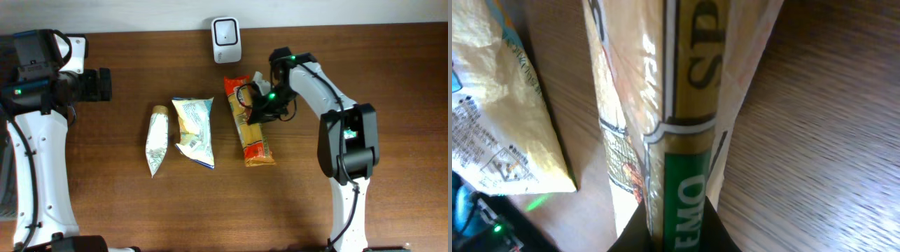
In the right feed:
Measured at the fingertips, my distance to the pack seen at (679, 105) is 6 centimeters.
